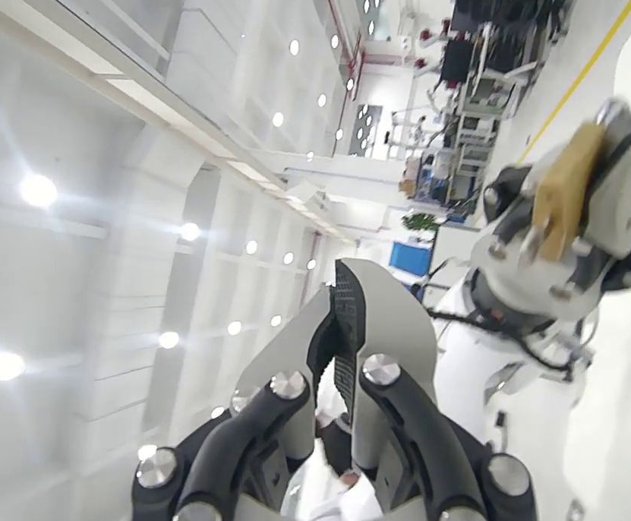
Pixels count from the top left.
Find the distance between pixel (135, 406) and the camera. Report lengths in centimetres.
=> 427.0 cm
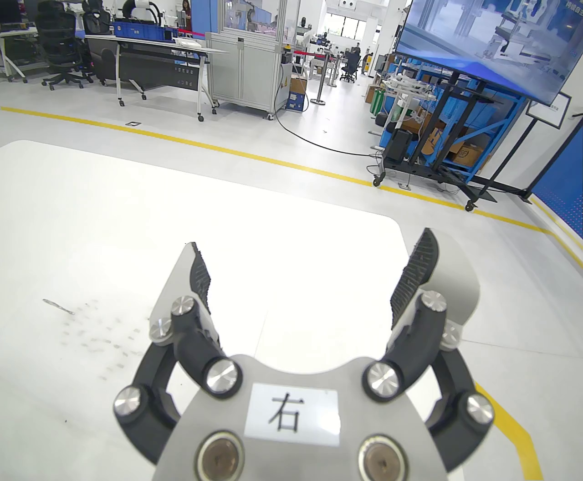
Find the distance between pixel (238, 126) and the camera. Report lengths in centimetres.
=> 271.1 cm
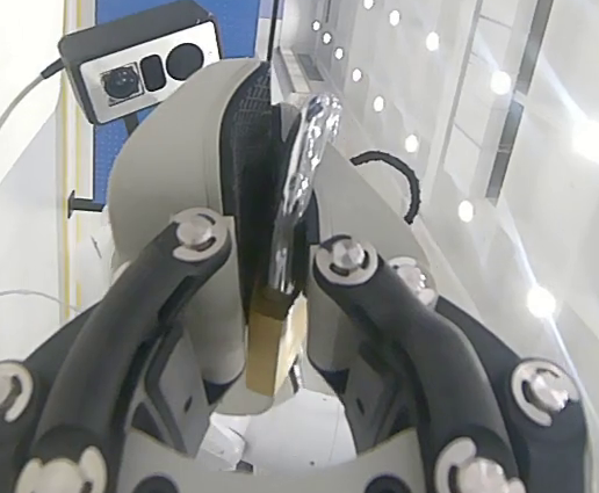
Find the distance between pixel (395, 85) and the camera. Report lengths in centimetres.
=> 1009.4 cm
